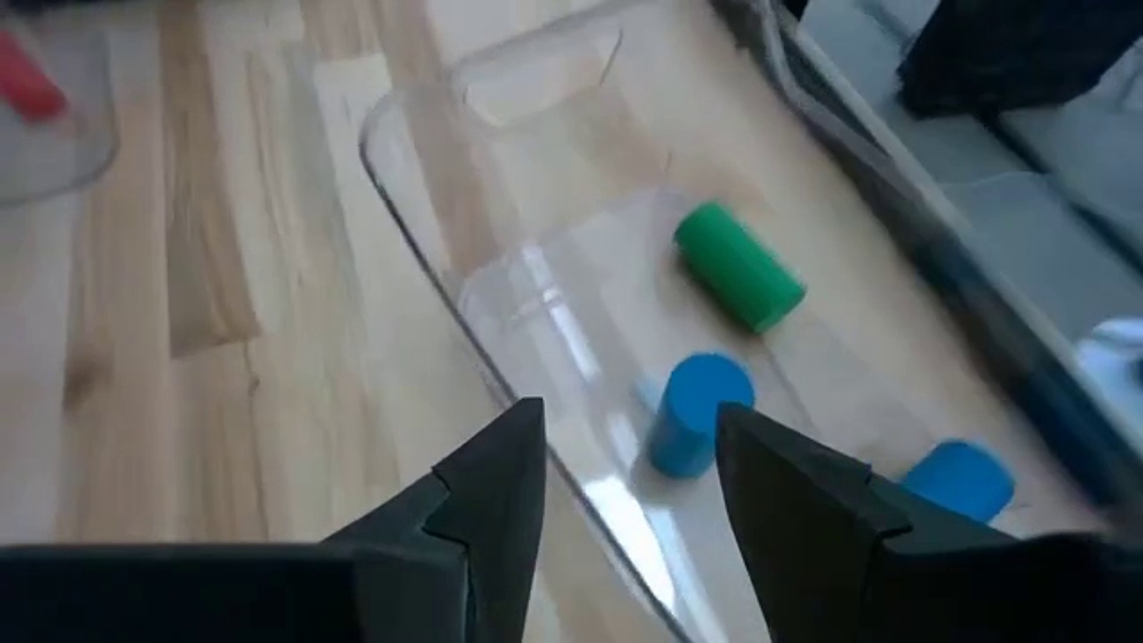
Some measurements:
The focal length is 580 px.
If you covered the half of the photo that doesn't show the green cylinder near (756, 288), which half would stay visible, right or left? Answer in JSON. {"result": "right"}
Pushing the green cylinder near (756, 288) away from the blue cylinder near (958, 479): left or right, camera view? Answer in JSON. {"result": "left"}
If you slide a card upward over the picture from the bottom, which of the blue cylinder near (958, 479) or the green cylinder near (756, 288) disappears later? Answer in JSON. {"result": "the green cylinder"}
